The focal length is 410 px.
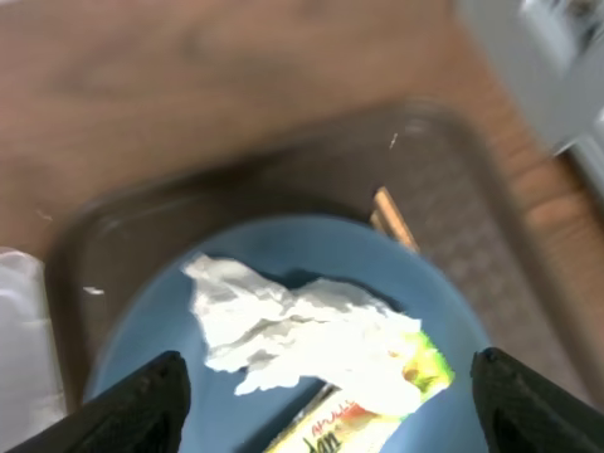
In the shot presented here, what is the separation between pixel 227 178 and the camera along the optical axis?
279 millimetres

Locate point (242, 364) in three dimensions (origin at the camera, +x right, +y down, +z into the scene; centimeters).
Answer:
(-3.2, 7.4, 22.2)

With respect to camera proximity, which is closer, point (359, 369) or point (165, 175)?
point (359, 369)

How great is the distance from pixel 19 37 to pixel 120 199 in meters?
0.16

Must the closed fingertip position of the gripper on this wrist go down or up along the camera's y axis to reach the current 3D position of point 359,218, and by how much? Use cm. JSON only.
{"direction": "up", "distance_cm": 3.9}

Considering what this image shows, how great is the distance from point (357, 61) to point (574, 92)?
0.15 meters

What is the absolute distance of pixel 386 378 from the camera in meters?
0.20

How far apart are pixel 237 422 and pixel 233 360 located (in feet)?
0.13

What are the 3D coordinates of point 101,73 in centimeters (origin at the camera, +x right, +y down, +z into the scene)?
(-14.6, -11.2, 30.6)

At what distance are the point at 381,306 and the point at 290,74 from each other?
0.608 ft

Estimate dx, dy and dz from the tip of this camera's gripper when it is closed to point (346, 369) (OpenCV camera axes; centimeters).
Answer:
(1.8, 3.8, 11.0)

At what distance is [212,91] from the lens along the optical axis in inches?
11.89

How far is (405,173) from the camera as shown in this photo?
0.28m

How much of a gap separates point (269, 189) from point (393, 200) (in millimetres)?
84

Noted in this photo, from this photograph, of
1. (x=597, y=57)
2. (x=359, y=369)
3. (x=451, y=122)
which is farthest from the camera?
(x=451, y=122)

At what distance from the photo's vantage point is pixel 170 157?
283mm

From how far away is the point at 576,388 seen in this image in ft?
0.78

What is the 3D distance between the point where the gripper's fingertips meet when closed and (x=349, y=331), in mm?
116

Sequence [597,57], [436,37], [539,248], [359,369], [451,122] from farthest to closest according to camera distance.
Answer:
1. [436,37]
2. [451,122]
3. [539,248]
4. [597,57]
5. [359,369]

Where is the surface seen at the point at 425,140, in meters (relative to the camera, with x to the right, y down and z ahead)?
(0.089, -0.062, 0.288)

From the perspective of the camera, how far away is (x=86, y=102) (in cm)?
29.9

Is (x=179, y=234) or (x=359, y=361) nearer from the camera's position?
(x=359, y=361)

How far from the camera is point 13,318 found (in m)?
0.24

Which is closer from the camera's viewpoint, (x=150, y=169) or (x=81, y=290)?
(x=81, y=290)

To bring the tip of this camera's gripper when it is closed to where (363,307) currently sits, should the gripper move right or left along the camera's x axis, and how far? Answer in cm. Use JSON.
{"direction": "right", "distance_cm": 2.9}

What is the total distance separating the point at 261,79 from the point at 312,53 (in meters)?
0.05

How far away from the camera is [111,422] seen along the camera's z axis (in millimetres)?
68
